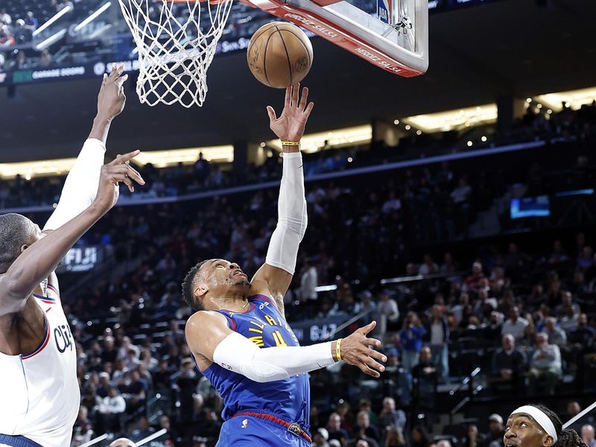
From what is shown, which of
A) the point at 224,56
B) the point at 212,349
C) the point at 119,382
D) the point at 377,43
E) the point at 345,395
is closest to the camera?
the point at 212,349

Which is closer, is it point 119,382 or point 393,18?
point 393,18

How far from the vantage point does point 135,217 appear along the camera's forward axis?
75.3 feet

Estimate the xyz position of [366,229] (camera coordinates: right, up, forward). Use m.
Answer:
(1.43, -0.13, 18.05)

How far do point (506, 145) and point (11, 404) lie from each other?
16467 millimetres

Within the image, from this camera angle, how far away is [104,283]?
21.2m

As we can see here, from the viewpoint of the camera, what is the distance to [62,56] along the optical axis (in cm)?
1953

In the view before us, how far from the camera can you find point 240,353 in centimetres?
362

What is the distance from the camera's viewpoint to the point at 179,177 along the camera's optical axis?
22.8 m

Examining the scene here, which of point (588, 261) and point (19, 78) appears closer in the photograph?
point (588, 261)

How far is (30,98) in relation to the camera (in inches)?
813

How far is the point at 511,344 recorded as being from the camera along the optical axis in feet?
33.6

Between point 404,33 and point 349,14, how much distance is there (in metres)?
0.46

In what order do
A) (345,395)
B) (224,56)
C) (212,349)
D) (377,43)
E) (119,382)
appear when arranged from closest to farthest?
(212,349), (377,43), (345,395), (119,382), (224,56)

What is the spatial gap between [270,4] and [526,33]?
14078mm

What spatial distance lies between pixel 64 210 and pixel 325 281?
1381cm

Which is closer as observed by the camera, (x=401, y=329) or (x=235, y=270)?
(x=235, y=270)

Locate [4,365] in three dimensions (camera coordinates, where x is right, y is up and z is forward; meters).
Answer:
(-1.00, -0.48, 2.92)

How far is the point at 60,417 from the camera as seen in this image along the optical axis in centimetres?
297

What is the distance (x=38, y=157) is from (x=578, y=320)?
706 inches

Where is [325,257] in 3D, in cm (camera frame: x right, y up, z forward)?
(58, -70, 1789)

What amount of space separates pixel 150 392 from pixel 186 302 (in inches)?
320

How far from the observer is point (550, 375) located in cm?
988
